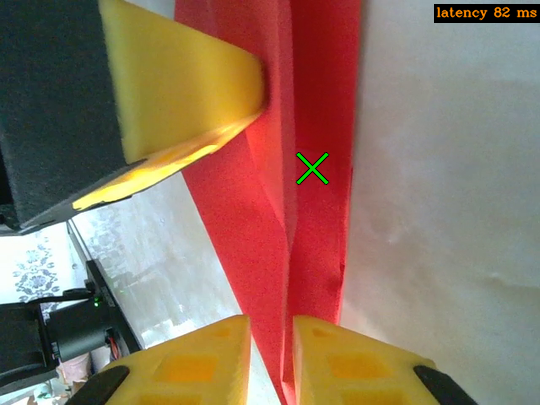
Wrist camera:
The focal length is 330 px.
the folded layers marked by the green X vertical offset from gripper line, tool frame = 4.0 centimeters up
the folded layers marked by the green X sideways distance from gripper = 1.2 centimeters to the right
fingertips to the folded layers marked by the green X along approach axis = 2.3 centimeters
